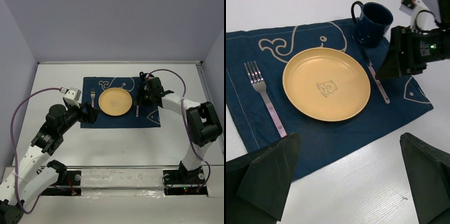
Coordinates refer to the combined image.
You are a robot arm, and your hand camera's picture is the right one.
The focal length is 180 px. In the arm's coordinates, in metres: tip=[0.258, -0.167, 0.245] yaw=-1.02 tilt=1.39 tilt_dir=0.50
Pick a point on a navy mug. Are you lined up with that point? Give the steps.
Navy mug: pixel (373, 23)
Spot straight below the gripper: (319, 179)
Error right in the image ≈ 0.090 m
Error up in the image ≈ 0.367 m
Image right, in the arm's axes = (cos(yaw), sin(yaw)) = (cos(-1.02), sin(-1.02)) = (0.523, -0.852)
Image up, in the arm's axes = (-sin(yaw), cos(yaw)) = (0.852, 0.523)
Move = error right × image right + error up × image up = 0.090 × (0.523, -0.852) + 0.367 × (0.852, 0.523) = (0.360, 0.115) m
New position = tip + move = (0.258, -0.167) + (0.360, 0.115) = (0.618, -0.052) m
Length of the move = √(0.360² + 0.115²) = 0.378 m
Lined up (within 0.02 m)? 0.378 ≥ 0.02, so no
